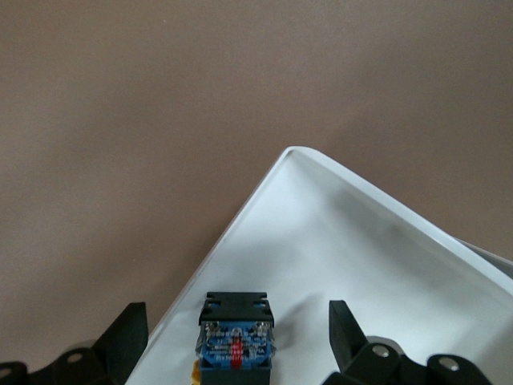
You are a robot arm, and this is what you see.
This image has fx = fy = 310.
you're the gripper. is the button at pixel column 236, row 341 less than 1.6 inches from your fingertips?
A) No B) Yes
B)
